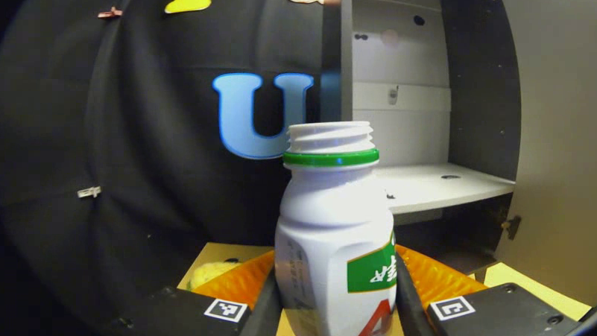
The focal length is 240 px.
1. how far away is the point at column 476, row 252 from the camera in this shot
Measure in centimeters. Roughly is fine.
About 41 cm.
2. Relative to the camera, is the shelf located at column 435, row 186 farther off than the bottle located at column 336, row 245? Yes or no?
Yes
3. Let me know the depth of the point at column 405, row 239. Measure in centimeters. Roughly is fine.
Roughly 55 cm.
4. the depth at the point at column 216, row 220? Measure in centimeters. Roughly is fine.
Roughly 80 cm from the viewpoint.
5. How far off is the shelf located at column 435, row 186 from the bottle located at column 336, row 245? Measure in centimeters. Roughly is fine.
Around 41 cm, point to point.
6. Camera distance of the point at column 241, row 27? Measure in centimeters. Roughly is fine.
I'd say 65 cm.
